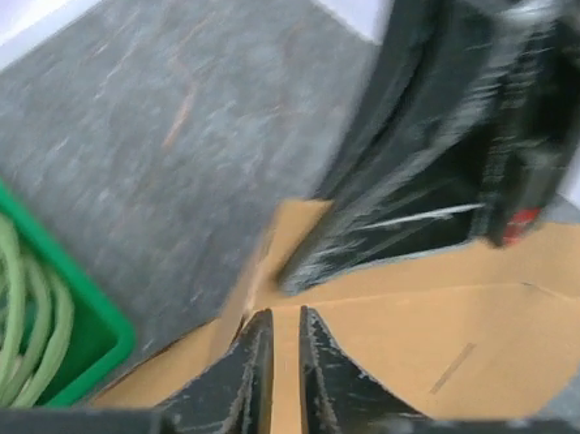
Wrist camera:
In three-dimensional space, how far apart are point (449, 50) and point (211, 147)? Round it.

approx. 16 inches

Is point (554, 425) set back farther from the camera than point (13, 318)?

no

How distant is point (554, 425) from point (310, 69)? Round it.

approx. 24 inches

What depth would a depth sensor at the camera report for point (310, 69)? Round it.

approx. 24 inches

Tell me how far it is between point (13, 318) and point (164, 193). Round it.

approx. 8 inches

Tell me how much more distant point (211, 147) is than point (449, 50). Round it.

approx. 16 inches

